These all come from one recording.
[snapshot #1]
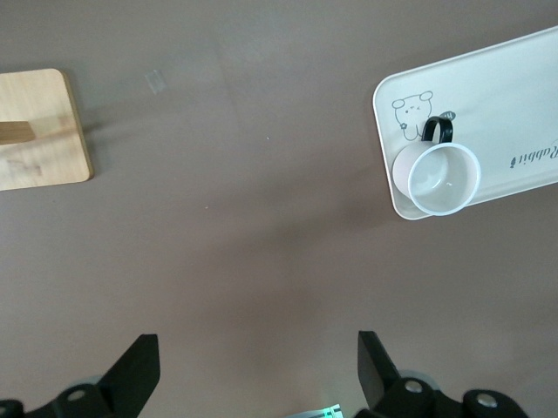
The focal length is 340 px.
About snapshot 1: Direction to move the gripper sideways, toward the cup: right.
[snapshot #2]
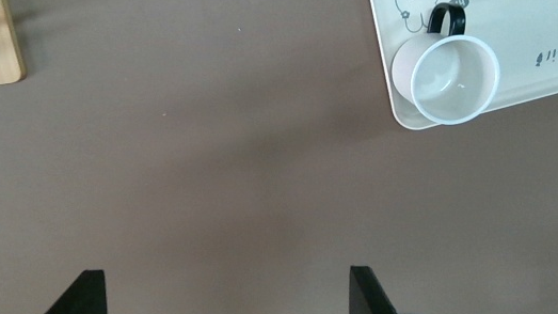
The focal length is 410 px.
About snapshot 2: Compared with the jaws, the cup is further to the right in the image.
